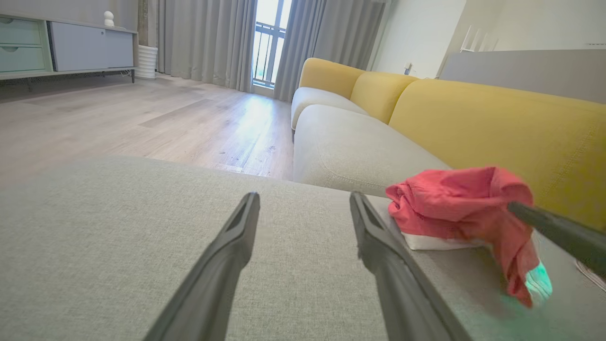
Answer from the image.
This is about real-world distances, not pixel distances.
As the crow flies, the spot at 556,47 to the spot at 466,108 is 28 inches.
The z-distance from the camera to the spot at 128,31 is 80 inches.
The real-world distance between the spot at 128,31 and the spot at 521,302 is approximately 118 inches.
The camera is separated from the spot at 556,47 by 42 inches.
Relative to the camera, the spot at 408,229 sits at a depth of 12 inches.
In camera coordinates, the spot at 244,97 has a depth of 115 inches.
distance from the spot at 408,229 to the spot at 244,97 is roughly 117 inches
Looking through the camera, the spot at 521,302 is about 9 inches away.
